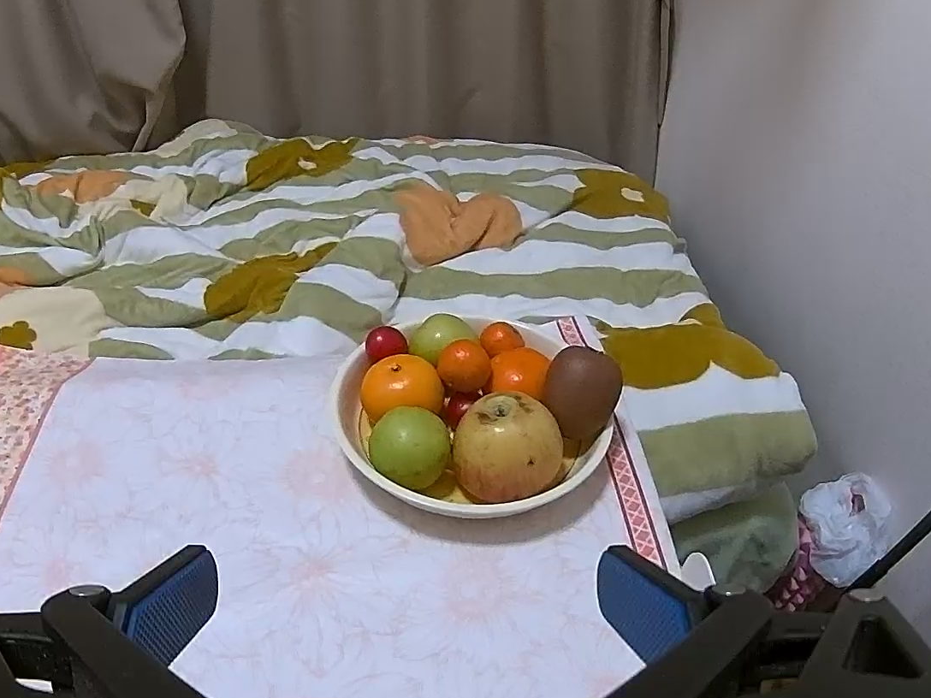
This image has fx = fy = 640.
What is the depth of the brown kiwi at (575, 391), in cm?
44.1
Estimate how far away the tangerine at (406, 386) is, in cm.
45.0
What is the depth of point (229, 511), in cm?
42.2
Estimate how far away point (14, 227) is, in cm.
100.4
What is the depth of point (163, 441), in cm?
46.9
